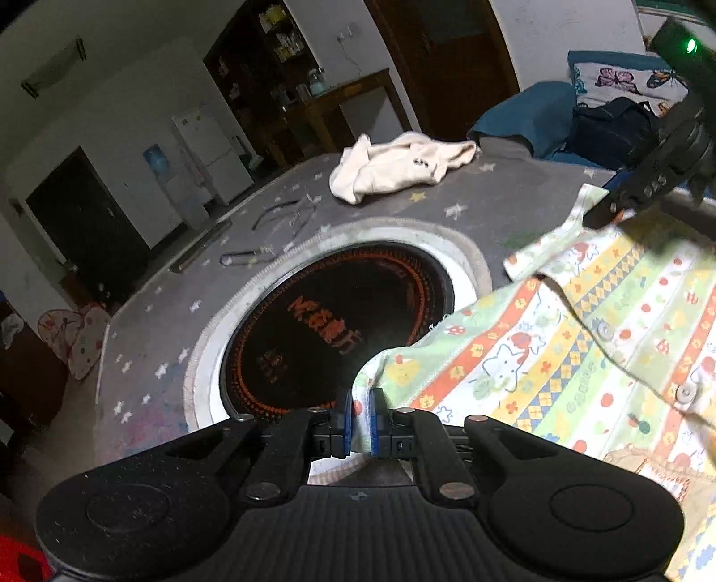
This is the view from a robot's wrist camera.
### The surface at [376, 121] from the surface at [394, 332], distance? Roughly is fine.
approx 270 centimeters

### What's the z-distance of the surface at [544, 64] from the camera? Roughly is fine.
113 centimeters.

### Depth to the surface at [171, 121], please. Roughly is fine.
It's roughly 316 centimeters from the lens.

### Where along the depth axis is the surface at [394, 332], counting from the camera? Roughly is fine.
26 centimeters from the camera.

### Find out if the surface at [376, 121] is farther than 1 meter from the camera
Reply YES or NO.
YES.

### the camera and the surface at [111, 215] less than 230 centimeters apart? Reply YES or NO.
NO.

